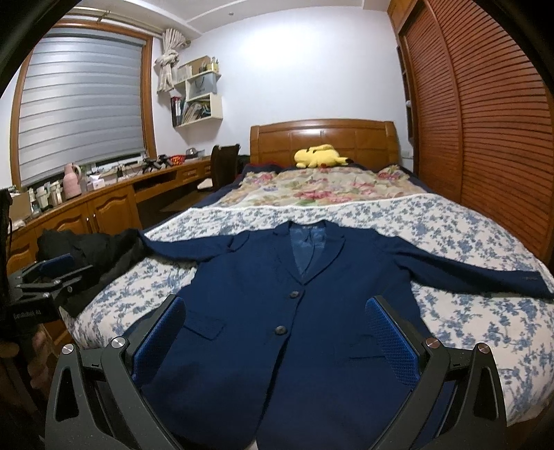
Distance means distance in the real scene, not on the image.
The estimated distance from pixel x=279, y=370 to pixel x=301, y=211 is 70cm.
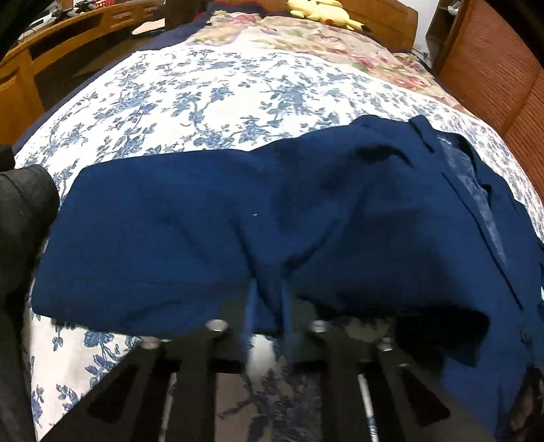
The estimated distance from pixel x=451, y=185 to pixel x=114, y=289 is 33cm.
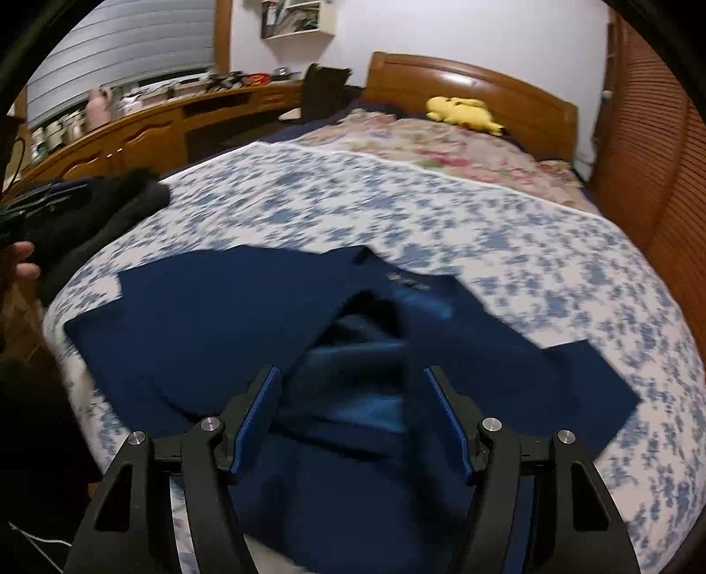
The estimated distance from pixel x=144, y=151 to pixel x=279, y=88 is 103cm.
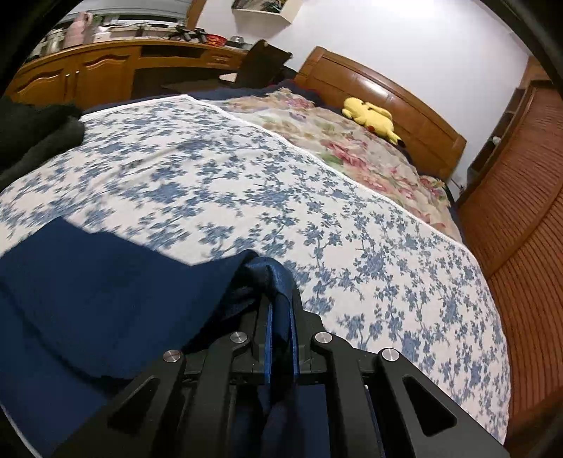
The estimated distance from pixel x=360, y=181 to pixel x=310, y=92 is 110cm.
